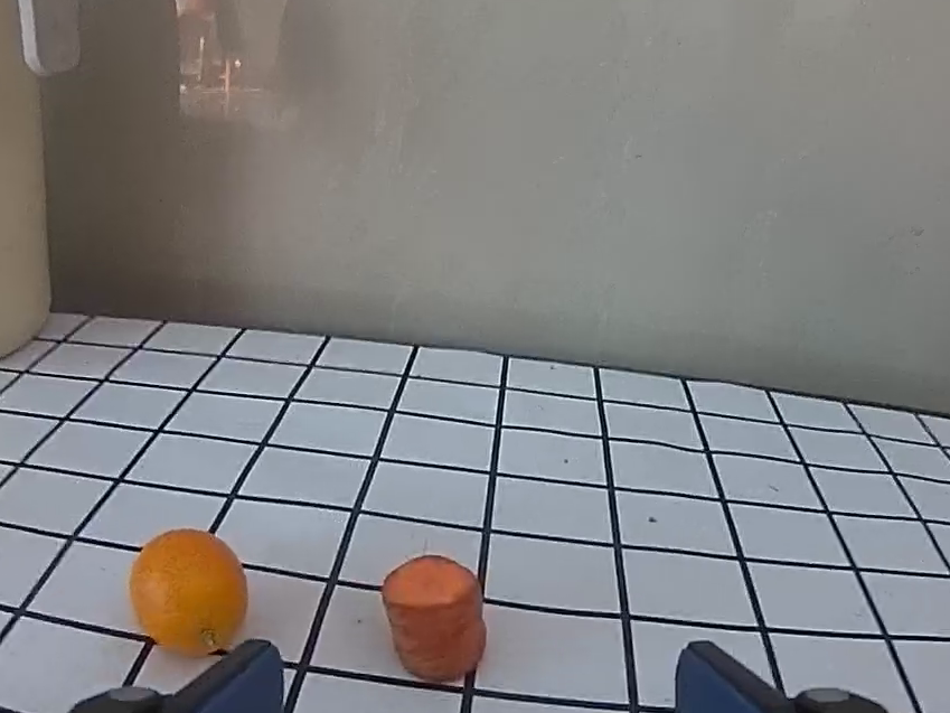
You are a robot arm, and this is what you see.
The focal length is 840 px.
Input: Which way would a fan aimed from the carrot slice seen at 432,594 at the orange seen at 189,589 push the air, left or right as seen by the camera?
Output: Left.
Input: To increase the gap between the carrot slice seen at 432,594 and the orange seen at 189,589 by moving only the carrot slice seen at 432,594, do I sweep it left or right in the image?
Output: Right.
